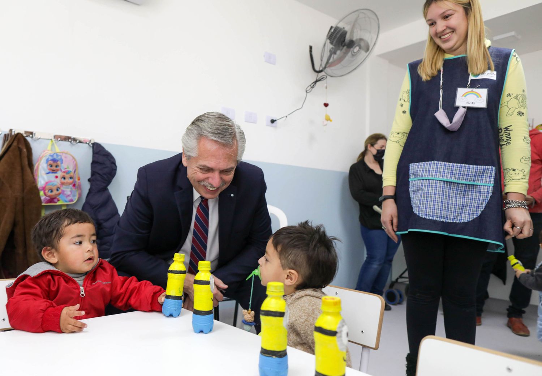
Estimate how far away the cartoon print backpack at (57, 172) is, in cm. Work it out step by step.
Opposite edges: (51, 139), (62, 205)
True span ≈ 36.4 cm
Span in pixels = √((62 - 51)² + (205 - 139)²) = 67 px
Focal length ≈ 400 px
Distance = focal length × true span / span in pixels = 400 × 36.4 / 67 = 217.3 cm
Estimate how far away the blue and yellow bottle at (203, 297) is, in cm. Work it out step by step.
Opposite edges: (205, 260), (202, 333)
True span ≈ 16.3 cm
Span in pixels = √((205 - 202)² + (333 - 260)²) = 73 px
Distance = focal length × true span / span in pixels = 400 × 16.3 / 73 = 89.3 cm
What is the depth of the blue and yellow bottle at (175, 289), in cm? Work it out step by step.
Opposite edges: (180, 253), (170, 316)
True span ≈ 16.4 cm
Span in pixels = √((180 - 170)² + (316 - 253)²) = 64 px
Distance = focal length × true span / span in pixels = 400 × 16.4 / 64 = 102.5 cm
